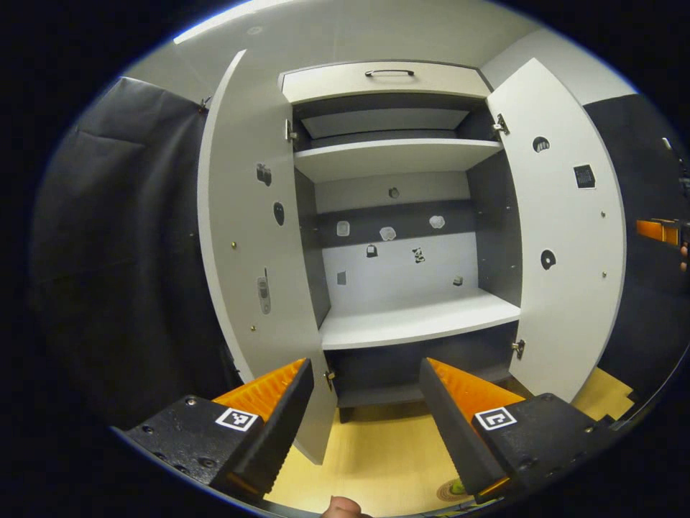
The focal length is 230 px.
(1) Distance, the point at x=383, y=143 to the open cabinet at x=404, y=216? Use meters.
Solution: 0.297
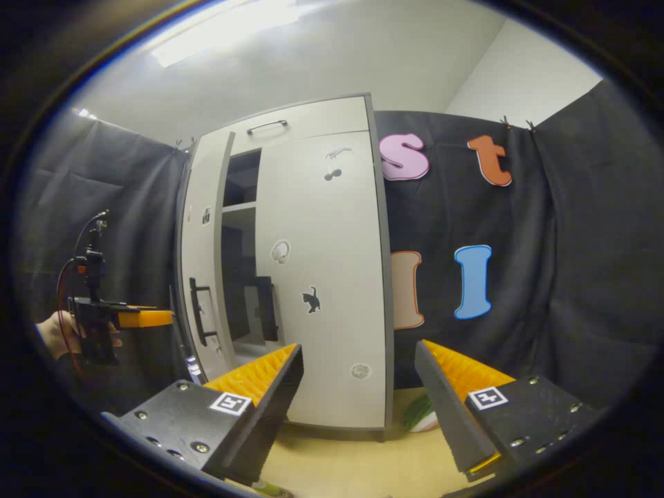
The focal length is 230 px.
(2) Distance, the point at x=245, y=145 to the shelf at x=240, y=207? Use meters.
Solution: 0.184
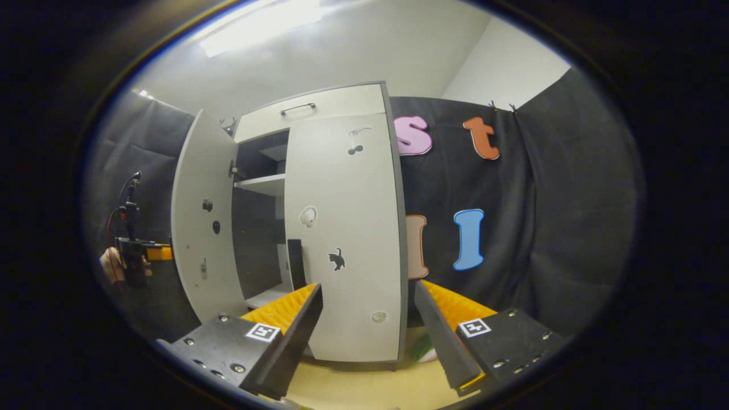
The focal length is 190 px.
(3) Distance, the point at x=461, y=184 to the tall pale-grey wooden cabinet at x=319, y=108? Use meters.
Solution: 0.669
